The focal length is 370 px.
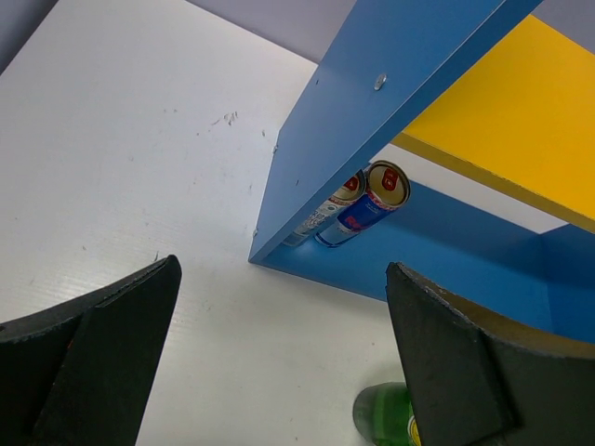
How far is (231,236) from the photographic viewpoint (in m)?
0.432

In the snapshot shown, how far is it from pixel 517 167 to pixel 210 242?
0.311 meters

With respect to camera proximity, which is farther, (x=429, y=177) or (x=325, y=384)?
(x=429, y=177)

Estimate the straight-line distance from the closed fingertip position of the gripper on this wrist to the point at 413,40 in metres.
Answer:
0.143

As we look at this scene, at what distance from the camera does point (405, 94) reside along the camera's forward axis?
0.598 ft

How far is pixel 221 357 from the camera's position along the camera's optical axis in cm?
38.0

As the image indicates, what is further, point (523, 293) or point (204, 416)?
point (523, 293)

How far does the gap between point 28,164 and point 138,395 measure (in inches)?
14.49

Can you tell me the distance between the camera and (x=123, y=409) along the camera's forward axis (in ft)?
0.334

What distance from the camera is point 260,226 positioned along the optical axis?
0.426 metres

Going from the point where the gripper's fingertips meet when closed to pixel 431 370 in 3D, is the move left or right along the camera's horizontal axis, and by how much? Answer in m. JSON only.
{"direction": "right", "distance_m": 0.043}

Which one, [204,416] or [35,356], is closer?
[35,356]

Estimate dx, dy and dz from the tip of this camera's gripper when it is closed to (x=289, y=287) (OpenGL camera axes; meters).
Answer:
(-0.002, -0.057, -0.288)

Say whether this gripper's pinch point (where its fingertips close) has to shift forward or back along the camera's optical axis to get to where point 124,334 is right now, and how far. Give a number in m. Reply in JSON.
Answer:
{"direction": "back", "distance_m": 0.047}

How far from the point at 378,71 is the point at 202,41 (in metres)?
0.390

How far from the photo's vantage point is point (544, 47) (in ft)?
0.998

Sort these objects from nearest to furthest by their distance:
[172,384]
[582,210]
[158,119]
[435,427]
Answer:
[435,427] → [582,210] → [172,384] → [158,119]

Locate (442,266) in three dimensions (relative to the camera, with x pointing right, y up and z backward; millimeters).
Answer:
(215, -60, -530)

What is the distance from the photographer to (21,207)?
0.359 metres

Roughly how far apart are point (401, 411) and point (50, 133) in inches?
18.29

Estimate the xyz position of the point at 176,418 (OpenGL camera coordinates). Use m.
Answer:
(-0.115, -0.185, -0.345)

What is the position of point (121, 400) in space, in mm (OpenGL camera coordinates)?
(-49, -49, -101)

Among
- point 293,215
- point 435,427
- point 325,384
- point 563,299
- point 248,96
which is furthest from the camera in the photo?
point 563,299

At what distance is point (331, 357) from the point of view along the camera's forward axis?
0.426 meters

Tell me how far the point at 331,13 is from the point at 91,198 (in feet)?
1.375

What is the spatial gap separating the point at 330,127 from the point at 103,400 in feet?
0.799

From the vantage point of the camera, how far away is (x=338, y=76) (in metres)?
0.312
